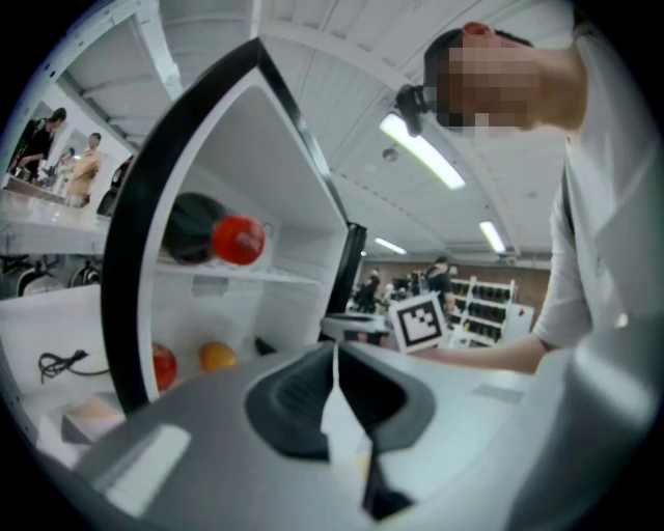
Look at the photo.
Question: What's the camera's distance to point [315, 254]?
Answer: 0.423 m.

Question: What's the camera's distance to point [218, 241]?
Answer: 0.074 m.

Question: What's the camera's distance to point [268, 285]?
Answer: 0.448 m.

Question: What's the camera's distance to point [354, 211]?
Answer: 3.818 m.

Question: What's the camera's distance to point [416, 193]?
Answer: 2.450 m.

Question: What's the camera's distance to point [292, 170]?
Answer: 0.191 m.

